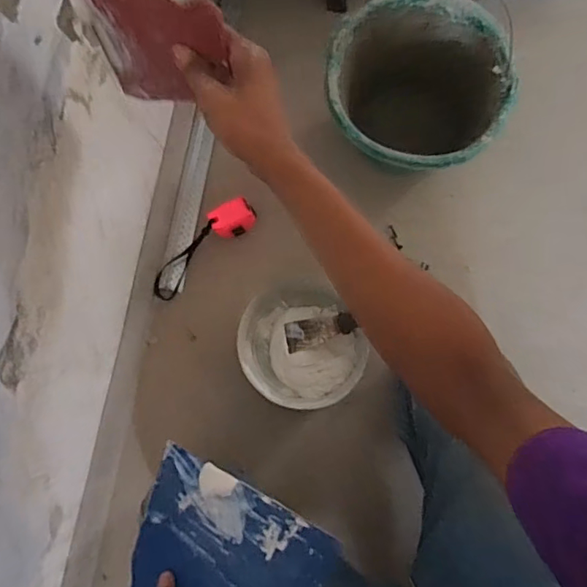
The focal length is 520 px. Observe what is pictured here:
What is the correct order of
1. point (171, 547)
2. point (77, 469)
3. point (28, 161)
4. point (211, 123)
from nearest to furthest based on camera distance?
point (211, 123)
point (28, 161)
point (171, 547)
point (77, 469)

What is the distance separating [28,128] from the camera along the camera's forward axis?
0.470 metres

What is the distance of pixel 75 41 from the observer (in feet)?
1.670

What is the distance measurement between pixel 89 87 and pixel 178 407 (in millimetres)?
464

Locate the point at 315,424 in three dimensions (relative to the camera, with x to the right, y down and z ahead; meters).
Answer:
(0.037, 0.196, 0.786)

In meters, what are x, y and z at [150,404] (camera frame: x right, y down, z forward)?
(-0.209, 0.165, 0.803)

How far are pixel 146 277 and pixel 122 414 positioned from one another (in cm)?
20.1

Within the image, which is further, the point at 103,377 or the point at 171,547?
the point at 103,377

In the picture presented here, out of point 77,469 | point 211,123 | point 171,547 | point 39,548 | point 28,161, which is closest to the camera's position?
point 211,123

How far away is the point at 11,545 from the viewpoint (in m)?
0.566

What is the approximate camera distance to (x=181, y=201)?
0.856 metres

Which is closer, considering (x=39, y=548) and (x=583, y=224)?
(x=39, y=548)

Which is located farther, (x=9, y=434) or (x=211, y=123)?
(x=9, y=434)

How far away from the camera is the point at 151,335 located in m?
0.829

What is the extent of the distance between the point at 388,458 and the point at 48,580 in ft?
1.457

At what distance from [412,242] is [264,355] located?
30.1cm

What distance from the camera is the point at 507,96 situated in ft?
2.237

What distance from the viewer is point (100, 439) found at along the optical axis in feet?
2.401

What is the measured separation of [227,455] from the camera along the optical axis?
2.597 ft

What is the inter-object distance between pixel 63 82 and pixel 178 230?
14.64 inches

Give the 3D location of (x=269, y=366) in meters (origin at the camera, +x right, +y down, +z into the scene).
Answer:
(-0.034, 0.113, 0.819)

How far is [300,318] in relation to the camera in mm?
814

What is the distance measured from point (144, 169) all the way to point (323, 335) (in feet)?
1.144
